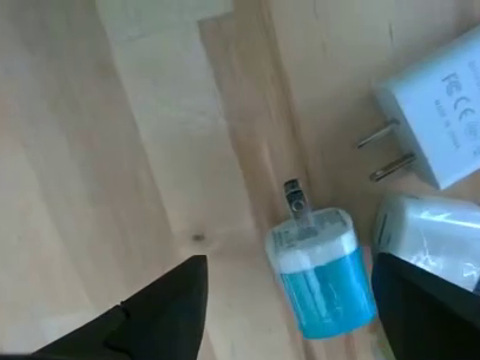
Along the image's vertical axis, the white plug seen at x=474, y=92 is displaced from the blue plug seen at x=323, y=270 in this direction: up.
The side of the image the blue plug seen at x=323, y=270 must move toward to reach the white plug seen at x=474, y=92 is the right.
